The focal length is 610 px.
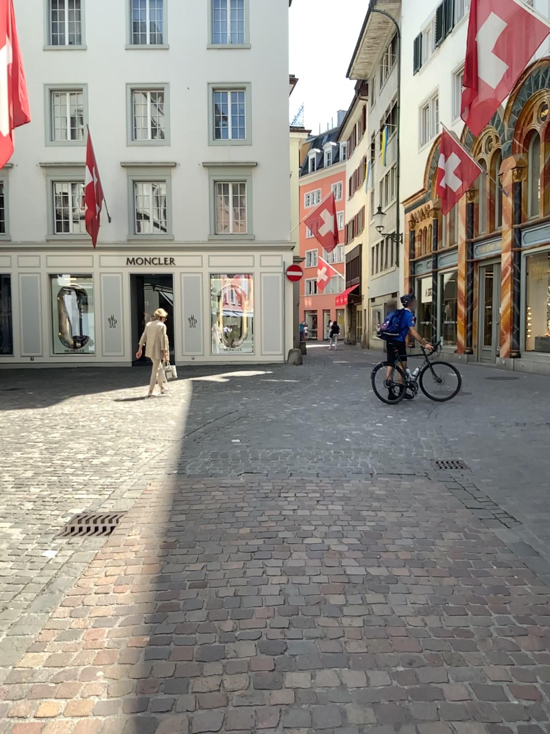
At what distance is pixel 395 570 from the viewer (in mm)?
3410

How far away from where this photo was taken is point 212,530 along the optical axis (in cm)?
408

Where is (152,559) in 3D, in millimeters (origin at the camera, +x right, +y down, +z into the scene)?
(-734, 1146, 3621)

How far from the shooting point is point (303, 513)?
173 inches

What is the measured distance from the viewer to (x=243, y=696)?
2297 mm

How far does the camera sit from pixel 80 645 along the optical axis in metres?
2.68

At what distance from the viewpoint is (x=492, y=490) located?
4902mm

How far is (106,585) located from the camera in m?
3.27

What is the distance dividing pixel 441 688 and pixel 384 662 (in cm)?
25

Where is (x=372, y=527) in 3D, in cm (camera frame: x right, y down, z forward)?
(64, 109, 409)

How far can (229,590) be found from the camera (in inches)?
125

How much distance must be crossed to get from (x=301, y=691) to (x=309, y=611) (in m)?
0.63

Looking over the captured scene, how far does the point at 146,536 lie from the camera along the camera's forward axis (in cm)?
400

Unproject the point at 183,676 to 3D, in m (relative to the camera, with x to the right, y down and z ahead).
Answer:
(-0.37, 1.24, 2.43)
